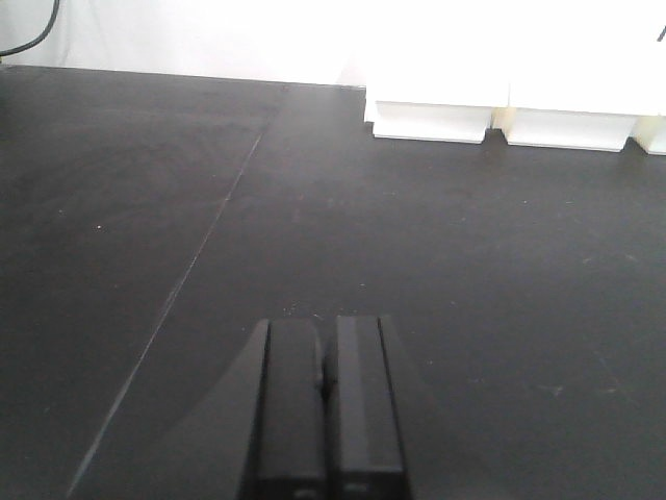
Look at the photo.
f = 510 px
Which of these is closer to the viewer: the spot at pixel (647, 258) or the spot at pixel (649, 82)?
The spot at pixel (647, 258).
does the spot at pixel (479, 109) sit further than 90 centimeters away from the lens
No.
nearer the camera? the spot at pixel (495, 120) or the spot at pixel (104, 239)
The spot at pixel (104, 239).
